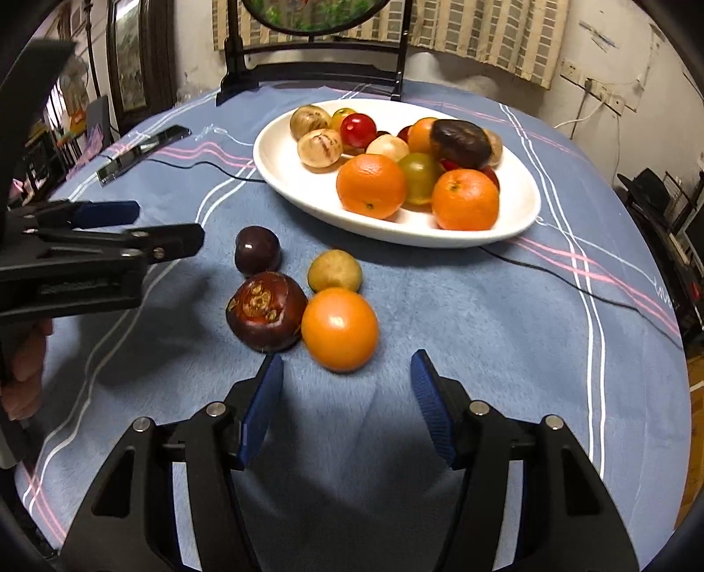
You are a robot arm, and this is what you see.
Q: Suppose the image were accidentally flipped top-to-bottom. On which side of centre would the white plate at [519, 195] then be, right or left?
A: right
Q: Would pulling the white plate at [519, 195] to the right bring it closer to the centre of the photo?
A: no
